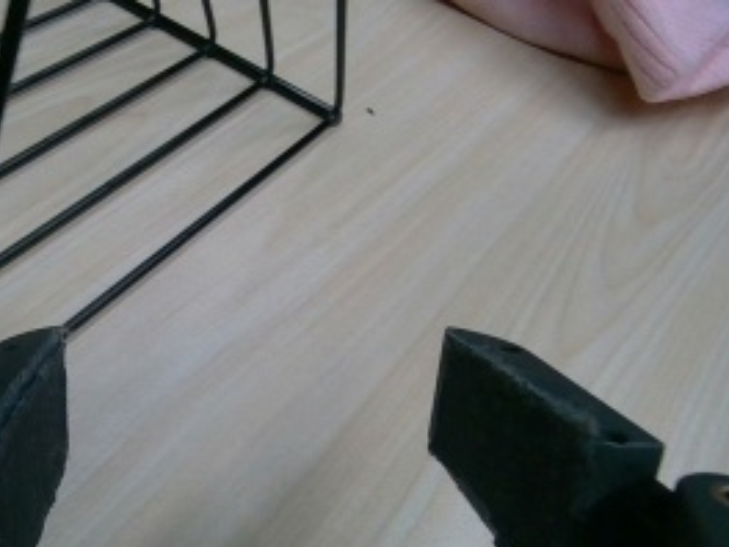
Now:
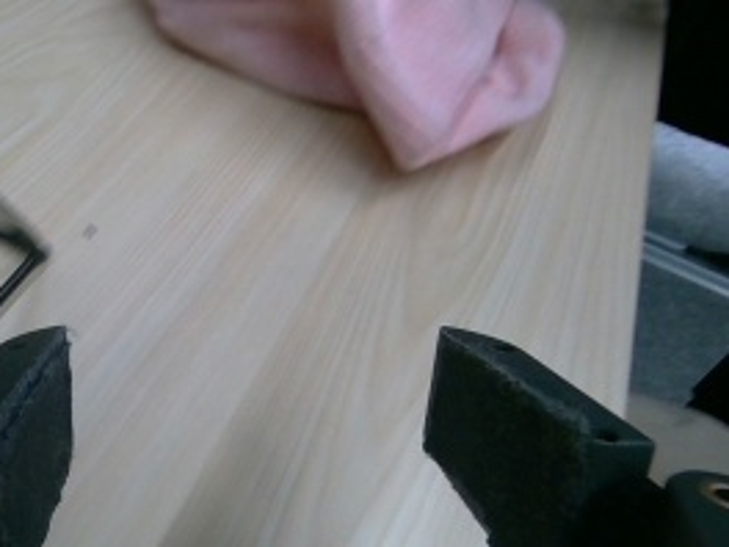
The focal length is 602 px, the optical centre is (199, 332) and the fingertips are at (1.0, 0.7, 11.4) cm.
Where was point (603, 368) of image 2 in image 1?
out of view
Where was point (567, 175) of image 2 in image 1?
out of view
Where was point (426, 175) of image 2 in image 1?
[659, 115]
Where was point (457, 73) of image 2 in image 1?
[705, 28]
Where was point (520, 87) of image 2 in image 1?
out of view
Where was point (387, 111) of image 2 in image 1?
[637, 45]
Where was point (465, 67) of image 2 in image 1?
[713, 25]
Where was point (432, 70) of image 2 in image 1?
[684, 19]
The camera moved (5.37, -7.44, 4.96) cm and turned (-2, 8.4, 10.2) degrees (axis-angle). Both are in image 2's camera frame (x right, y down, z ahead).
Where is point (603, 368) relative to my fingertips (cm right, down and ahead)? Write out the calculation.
Match in image 1: out of view, so can't triangulate
Estimated depth ≈ 19.8 cm
Right of the camera = (x − centre x) × depth / focal length = (603 − 199) × 19.8 / 602 = 13.3 cm
Down from the camera = (y − centre y) × depth / focal length = (368 − 332) × 19.8 / 602 = 1.2 cm
From the fingertips = (right, down, depth) − fingertips = (13.3, 1.2, 19.8) − (1.0, 0.7, 11.4) = (12.3, 0.5, 8.4) cm
Is that point where the fingertips would close? no
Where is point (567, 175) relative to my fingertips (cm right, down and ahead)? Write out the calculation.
Match in image 1: out of view, so can't triangulate
Estimated depth ≈ 25.3 cm
Right of the camera ≈ 15.6 cm
Down from the camera ≈ -6.7 cm
From the fingertips = (right, down, depth) − fingertips = (15.6, -6.7, 25.3) − (1.0, 0.7, 11.4) = (14.6, -7.4, 13.9) cm
Is that point where the fingertips would close? no
